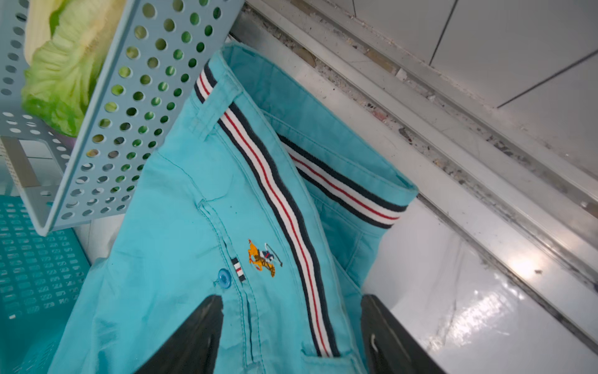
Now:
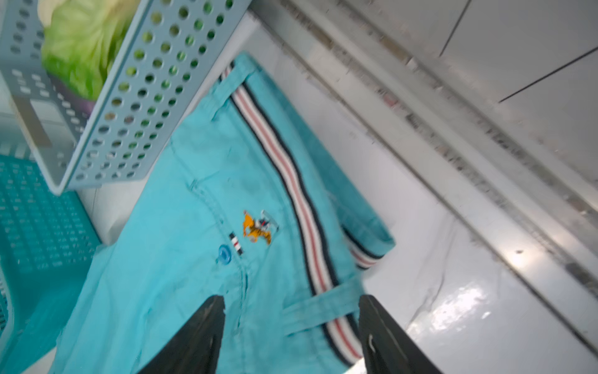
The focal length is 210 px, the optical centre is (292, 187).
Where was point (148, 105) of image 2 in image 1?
[132, 138]
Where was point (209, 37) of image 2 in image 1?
[191, 66]
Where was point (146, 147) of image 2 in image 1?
[134, 178]
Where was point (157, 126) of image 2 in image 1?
[144, 157]
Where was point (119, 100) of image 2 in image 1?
[100, 136]
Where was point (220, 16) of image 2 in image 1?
[201, 44]
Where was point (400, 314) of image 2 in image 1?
hidden
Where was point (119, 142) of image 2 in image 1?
[105, 177]
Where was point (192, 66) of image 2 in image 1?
[176, 96]
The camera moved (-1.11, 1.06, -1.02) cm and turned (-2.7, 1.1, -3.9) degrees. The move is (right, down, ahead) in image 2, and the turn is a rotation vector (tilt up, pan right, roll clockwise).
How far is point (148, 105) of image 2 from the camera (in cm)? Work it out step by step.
In image 1: (132, 138)
Lens distortion: small
Corrected for the turn = (132, 138) rotated by (2.7, -1.1, 3.9) degrees = (127, 115)
Parallax in x = 127 - 148 = -21 px
Pixels from centre = 127 - 292 = -165 px
Depth = (focal length · move right - pixels from centre · move ahead) / parallax = (210 · (-1.11) - (-165) · (-1.02)) / (-21) = (-233.1 - 168.3) / (-21) = -401.4 / (-21) = 19.1 cm
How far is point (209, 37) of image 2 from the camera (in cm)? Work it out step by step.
In image 1: (191, 66)
Lens distortion: small, but non-square pixels can throw off triangulation
Depth by eye ≈ 19.7 cm
